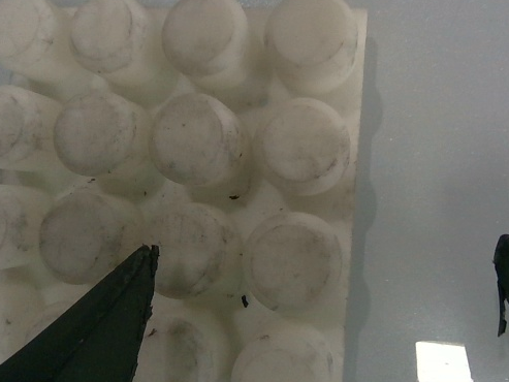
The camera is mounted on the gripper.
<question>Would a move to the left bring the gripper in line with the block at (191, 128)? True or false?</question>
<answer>True</answer>
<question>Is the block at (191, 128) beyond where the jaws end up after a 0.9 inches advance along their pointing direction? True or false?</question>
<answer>True</answer>
